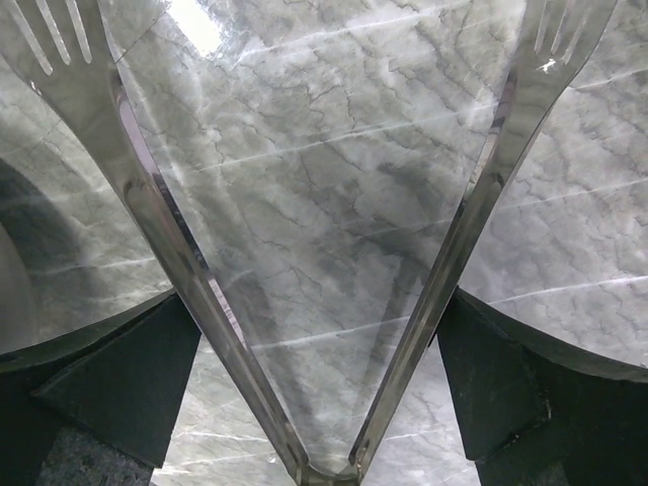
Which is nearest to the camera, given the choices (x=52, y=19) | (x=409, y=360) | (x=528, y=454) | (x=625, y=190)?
(x=528, y=454)

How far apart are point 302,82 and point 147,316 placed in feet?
0.255

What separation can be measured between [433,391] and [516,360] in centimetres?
10.6

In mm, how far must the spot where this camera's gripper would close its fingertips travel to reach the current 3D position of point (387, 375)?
52

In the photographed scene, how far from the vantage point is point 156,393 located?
11.0 cm

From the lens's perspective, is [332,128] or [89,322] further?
[89,322]

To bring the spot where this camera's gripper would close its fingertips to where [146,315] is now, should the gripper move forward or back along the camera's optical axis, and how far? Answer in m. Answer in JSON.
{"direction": "back", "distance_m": 0.042}

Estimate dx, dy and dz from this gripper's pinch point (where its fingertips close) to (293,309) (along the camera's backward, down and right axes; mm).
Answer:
(-8, 9, -10)

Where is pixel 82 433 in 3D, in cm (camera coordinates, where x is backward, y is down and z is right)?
(-7.9, 3.9, -5.0)

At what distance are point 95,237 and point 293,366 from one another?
9.4cm

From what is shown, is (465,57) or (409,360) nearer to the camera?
(465,57)

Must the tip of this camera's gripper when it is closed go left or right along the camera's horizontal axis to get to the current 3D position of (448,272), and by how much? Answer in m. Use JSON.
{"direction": "right", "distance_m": 0.046}

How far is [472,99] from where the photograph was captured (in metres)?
0.114

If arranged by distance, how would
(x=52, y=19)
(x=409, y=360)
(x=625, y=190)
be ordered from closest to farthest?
(x=52, y=19), (x=625, y=190), (x=409, y=360)

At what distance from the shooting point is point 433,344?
164 mm

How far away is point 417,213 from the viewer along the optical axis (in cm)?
13.4

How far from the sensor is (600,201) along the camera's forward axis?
12.9cm

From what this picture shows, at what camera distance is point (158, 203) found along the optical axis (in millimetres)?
123

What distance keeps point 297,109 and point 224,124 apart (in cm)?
2.3

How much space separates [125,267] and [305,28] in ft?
0.350

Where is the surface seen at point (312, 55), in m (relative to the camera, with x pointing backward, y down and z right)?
(-0.110, -0.051, -0.005)

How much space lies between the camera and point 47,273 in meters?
0.152

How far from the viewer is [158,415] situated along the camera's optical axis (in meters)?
0.112

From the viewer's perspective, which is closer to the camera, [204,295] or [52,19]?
[52,19]

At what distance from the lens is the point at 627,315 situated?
0.153 meters

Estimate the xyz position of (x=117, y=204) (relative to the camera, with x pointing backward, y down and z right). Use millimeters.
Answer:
(-136, -13, -73)

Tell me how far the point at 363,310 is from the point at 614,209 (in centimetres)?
9.3
